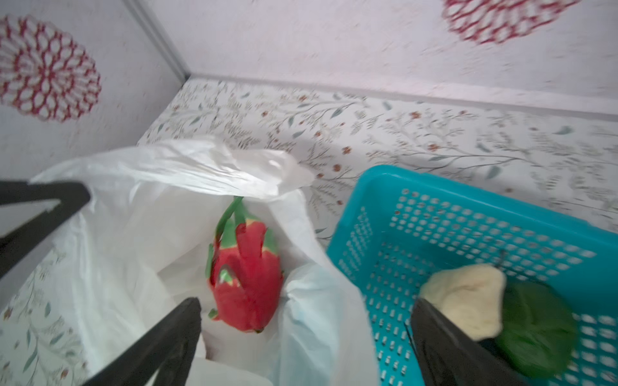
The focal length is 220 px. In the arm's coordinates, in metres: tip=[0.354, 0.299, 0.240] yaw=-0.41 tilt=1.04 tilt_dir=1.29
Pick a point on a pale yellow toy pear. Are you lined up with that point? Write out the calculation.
Pale yellow toy pear: pixel (464, 291)
Going straight down, the gripper lands at: (343, 323)
Gap right in the image ≈ 0.128 m
Gap up in the image ≈ 0.023 m
Image right, in the arm's axes = (cos(yaw), sin(yaw)) = (cos(-0.41), sin(-0.41)) = (0.917, -0.399)
Image up, in the arm's axes = (-sin(yaw), cos(yaw)) = (0.399, 0.917)
Move = gap right * image right + gap up * image up = 0.128 * (0.917, -0.399) + 0.023 * (0.399, 0.917) = (0.127, -0.030) m
New position = tip + move = (0.354, 0.299) + (0.127, -0.030) = (0.481, 0.269) m
Distance to move = sqrt(0.127^2 + (-0.030)^2) = 0.130 m
Lined up (within 0.02 m)? 0.130 >= 0.02, so no
